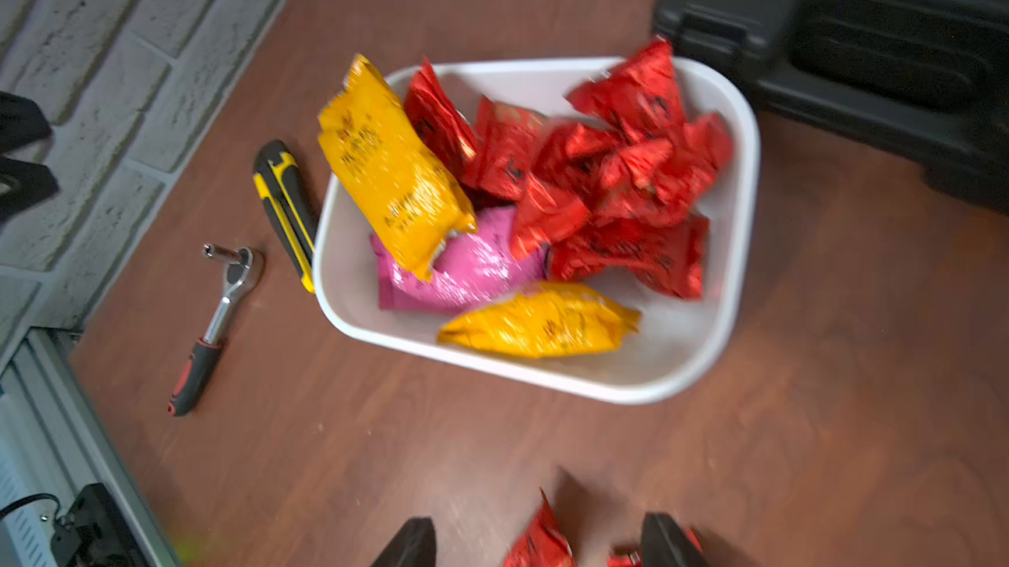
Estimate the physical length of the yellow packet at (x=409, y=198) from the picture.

0.102 m

